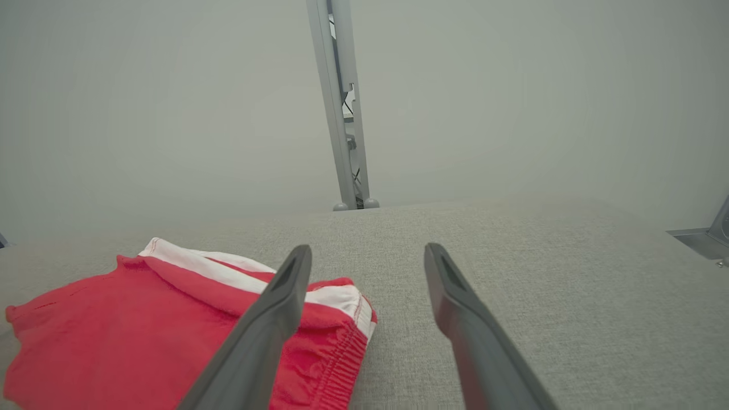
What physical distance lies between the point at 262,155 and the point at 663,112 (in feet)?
2.915

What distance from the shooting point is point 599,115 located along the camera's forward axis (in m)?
0.588

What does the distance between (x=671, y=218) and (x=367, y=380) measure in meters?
0.986

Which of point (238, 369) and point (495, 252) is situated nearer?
point (238, 369)

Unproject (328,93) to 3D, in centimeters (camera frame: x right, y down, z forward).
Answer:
(-7.2, -27.7, 58.0)

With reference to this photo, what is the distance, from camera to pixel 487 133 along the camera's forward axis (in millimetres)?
616

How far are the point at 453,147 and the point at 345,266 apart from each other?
476 millimetres

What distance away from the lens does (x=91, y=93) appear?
56.8 centimetres

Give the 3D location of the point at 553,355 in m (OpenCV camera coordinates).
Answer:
(0.122, 0.082, 0.176)

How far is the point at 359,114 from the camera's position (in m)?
0.604

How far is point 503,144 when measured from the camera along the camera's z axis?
0.627 metres

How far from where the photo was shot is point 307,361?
147mm

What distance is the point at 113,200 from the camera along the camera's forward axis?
0.690 meters

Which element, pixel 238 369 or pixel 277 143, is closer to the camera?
pixel 238 369

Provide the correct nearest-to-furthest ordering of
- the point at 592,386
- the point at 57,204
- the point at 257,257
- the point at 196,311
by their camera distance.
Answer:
1. the point at 592,386
2. the point at 196,311
3. the point at 257,257
4. the point at 57,204

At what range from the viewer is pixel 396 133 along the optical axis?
0.622 m

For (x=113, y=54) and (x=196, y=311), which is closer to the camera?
(x=196, y=311)

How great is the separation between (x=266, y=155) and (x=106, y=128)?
35.3cm

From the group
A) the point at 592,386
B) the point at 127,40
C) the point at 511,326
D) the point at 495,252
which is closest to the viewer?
the point at 592,386

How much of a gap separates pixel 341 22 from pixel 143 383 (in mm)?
604

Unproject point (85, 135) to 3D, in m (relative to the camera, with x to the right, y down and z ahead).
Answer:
(-0.627, -0.208, 0.609)

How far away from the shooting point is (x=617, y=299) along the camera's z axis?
0.689 feet

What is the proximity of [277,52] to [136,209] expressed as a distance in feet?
1.740
